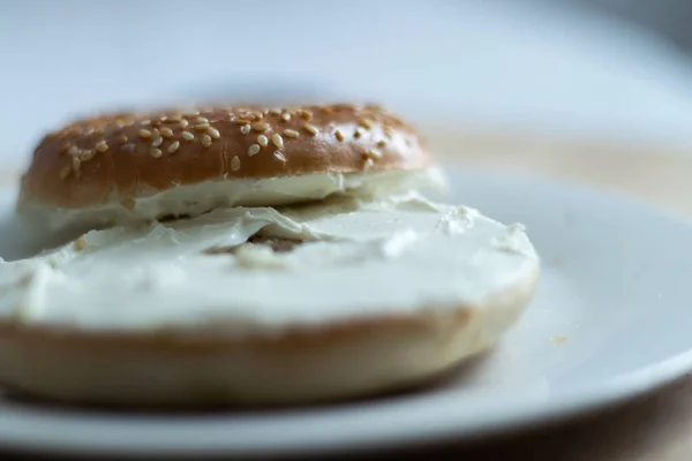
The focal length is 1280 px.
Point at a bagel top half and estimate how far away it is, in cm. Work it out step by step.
Location: (215, 163)
Edges: (21, 183), (419, 142)
Size in the image = √((419 - 21)² + (183 - 142)²) = 400 px
True size ≈ 9.5 cm
Depth = focal length × true size / size in the image = 1280 × 9.5 / 400 = 30.4 cm
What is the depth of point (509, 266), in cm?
26.8
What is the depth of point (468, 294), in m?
0.253
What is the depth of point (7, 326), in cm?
25.1
